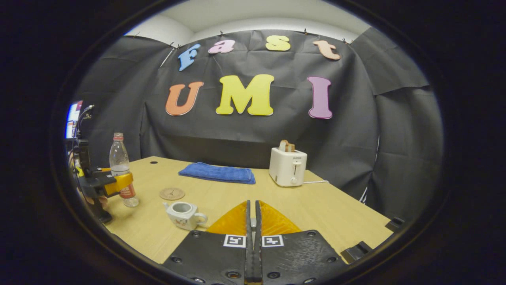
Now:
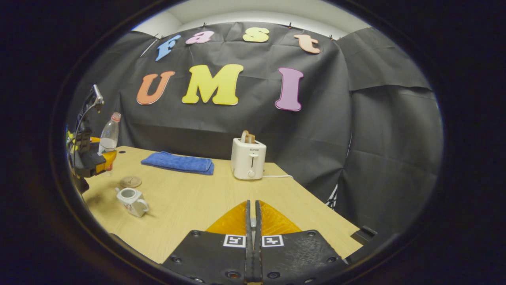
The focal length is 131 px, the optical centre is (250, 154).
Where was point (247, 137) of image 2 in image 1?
[286, 146]
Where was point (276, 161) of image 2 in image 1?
[310, 168]
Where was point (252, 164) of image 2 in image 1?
[294, 172]
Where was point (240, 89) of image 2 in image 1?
[274, 99]
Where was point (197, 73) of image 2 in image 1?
[228, 84]
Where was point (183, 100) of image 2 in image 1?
[217, 111]
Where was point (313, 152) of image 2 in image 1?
[345, 158]
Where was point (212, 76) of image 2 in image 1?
[245, 86]
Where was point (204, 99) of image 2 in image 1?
[240, 110]
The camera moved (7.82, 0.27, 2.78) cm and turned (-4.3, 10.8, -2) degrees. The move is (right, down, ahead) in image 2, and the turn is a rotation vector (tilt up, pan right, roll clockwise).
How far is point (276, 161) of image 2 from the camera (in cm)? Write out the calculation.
Match in image 1: (310, 168)
Lens distortion: too large to triangulate
Depth ≈ 80.5 cm
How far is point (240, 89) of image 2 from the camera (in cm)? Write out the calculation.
Match in image 1: (274, 99)
Lens distortion: too large to triangulate
Depth ≈ 65.9 cm
